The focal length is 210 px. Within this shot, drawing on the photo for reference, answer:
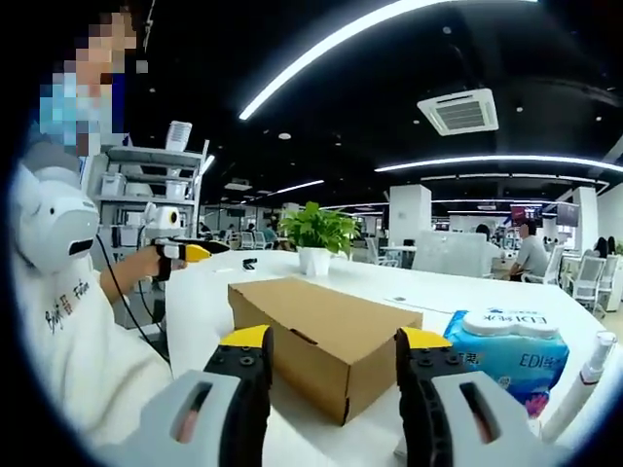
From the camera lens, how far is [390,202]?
543.5 centimetres

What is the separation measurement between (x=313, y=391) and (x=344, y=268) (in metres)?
0.982

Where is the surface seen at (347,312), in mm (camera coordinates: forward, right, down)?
(250, 25, 97)

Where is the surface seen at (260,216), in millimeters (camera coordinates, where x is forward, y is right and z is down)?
(5751, -1970, -608)

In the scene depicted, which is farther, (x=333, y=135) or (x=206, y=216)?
(x=206, y=216)

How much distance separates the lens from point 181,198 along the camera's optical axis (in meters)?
1.908

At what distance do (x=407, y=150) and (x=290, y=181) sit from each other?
3.206 meters

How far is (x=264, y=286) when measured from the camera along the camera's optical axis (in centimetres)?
35.9

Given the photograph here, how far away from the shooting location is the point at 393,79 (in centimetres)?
169.9

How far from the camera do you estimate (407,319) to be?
0.725ft

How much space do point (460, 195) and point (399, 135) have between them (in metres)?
3.583

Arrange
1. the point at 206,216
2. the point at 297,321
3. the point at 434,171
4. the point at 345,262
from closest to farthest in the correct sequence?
the point at 297,321 → the point at 345,262 → the point at 434,171 → the point at 206,216

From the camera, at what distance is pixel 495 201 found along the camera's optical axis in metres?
4.392

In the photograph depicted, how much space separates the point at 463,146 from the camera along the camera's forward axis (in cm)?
272.6

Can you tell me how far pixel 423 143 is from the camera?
2.983 m

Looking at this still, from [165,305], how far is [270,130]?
10.908ft

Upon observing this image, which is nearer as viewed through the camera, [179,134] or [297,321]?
[297,321]

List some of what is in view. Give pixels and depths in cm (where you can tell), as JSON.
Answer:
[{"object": "white shirt", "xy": [83, 350]}, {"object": "shoe box", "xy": [326, 340], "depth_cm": 17.7}]
